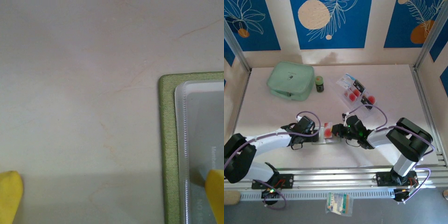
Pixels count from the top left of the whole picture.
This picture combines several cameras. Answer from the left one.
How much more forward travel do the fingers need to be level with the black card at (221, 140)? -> Approx. 0.012m.
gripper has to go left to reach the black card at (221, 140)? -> no
